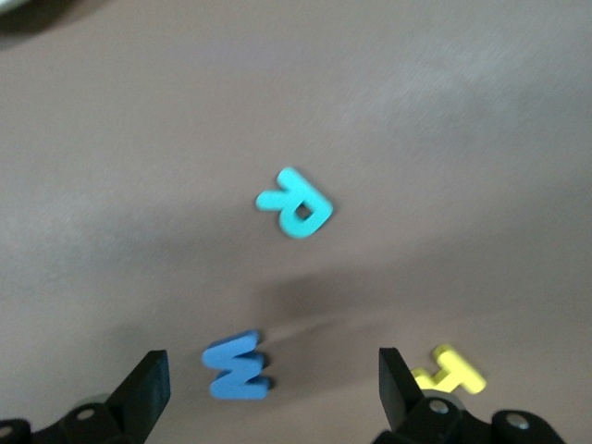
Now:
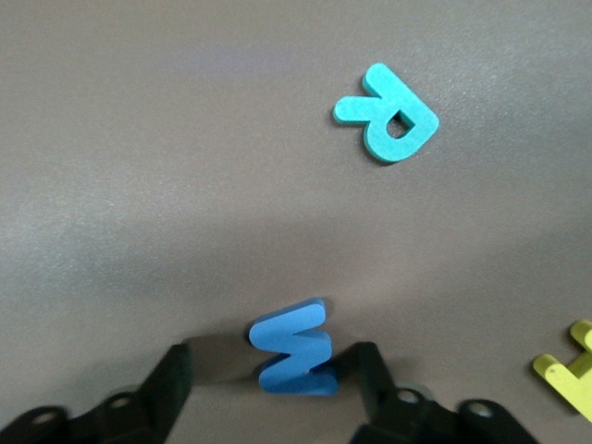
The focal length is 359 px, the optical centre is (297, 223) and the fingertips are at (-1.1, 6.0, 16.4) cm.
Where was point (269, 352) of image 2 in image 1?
[216, 370]
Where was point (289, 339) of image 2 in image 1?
[230, 360]
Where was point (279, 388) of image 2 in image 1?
[224, 394]
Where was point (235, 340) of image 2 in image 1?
[192, 360]
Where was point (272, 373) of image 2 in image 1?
[219, 383]
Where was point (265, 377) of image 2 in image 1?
[214, 387]
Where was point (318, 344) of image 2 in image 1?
[252, 364]
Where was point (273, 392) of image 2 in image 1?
[220, 396]
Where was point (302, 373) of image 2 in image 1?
[240, 383]
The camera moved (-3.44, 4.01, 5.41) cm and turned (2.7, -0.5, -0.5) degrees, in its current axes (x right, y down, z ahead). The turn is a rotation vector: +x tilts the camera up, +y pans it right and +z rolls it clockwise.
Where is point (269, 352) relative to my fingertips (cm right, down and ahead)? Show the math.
In image 1: (216, 370)
Lens distortion: small
Without the rotation = (216, 370) rotated by (-2.7, 0.5, 0.5) degrees = (216, 389)
Parallax in x = 216 − 269 = -53 px
Pixels from centre = 216 − 297 = -81 px
Depth = (focal length × move right − pixels from centre × move ahead) / parallax = (359 × (-3.44) − (-81) × 5.41) / (-53) = (-1234.96 − (-438.21)) / (-53) = -796.75 / (-53) = 15.0 cm
Right of the camera = (x − centre x) × depth / focal length = (269 − 297) × 15.0 / 359 = -1.2 cm
Down from the camera = (y − centre y) × depth / focal length = (352 − 223) × 15.0 / 359 = 5.4 cm
From the fingertips = (right, down, depth) − fingertips = (-1.2, 5.4, 15.0) − (-1.1, 6.0, 16.4) = (-0.1, -0.6, -1.4) cm
Would the fingertips close on that exact spot? yes
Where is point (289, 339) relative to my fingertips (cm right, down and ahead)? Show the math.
In image 1: (230, 360)
Lens distortion: small
Without the rotation = (230, 360) rotated by (-2.7, 0.5, 0.5) degrees = (231, 379)
Parallax in x = 231 − 289 = -58 px
Pixels from centre = 231 − 297 = -66 px
Depth = (focal length × move right − pixels from centre × move ahead) / parallax = (359 × (-3.44) − (-66) × 5.41) / (-58) = (-1234.96 − (-357.06)) / (-58) = -877.9 / (-58) = 15.1 cm
Right of the camera = (x − centre x) × depth / focal length = (289 − 297) × 15.1 / 359 = -0.3 cm
Down from the camera = (y − centre y) × depth / focal length = (339 − 223) × 15.1 / 359 = 4.9 cm
From the fingertips = (right, down, depth) − fingertips = (-0.3, 4.9, 15.1) − (-1.1, 6.0, 16.4) = (0.8, -1.1, -1.3) cm
Would the fingertips close on that exact spot? maybe
